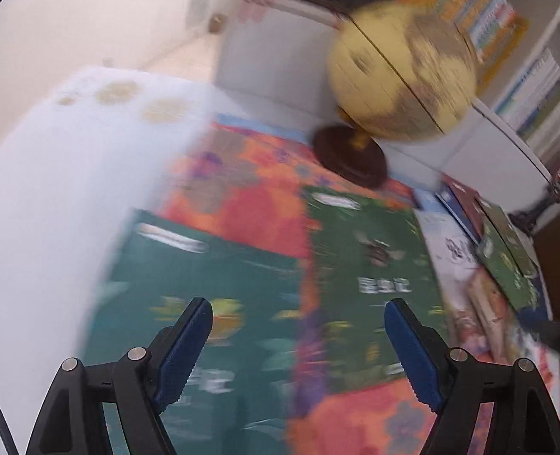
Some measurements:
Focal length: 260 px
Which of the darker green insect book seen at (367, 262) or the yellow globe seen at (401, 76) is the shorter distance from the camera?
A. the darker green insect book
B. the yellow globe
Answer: B
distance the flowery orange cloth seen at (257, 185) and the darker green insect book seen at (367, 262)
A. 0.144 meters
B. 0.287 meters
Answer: A
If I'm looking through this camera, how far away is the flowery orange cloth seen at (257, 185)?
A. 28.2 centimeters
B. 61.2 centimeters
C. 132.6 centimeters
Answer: A
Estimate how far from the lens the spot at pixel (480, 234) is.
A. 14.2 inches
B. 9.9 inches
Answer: A
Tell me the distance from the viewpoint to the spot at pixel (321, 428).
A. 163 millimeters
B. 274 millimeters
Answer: A
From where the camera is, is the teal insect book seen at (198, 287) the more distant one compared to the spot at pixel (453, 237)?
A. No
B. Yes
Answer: A
